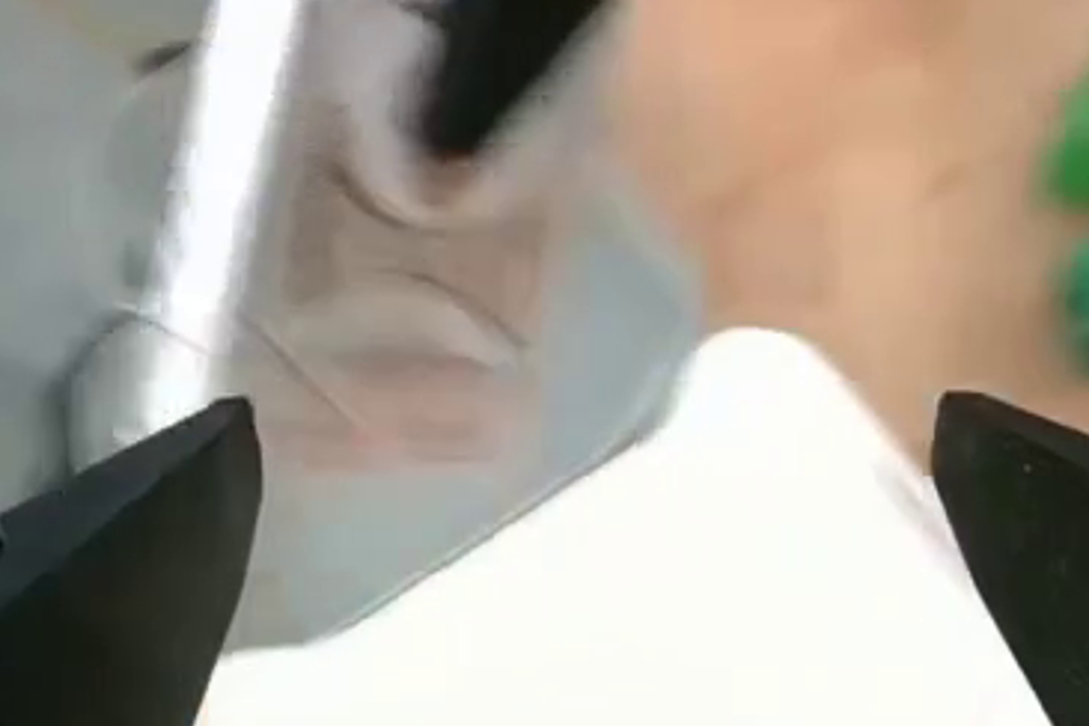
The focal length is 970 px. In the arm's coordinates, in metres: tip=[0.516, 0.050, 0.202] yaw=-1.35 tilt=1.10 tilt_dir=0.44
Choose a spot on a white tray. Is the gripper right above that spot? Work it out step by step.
White tray: at (792, 548)
Going straight down, the gripper lands: below the image
Error right in the image ≈ 0.005 m
Error up in the image ≈ 0.040 m
Image right, in the arm's axes = (cos(yaw), sin(yaw)) = (cos(-1.35), sin(-1.35)) = (0.219, -0.976)
Image up, in the arm's axes = (-sin(yaw), cos(yaw)) = (0.976, 0.219)
Move = error right * image right + error up * image up = 0.005 * (0.219, -0.976) + 0.040 * (0.976, 0.219) = (0.040, 0.004) m
Goal = tip + move = (0.516, 0.050) + (0.040, 0.004) = (0.556, 0.054) m
Length of the move = sqrt(0.040^2 + 0.004^2) = 0.040 m
Lined up (within 0.02 m)? 0.040 >= 0.02, so no
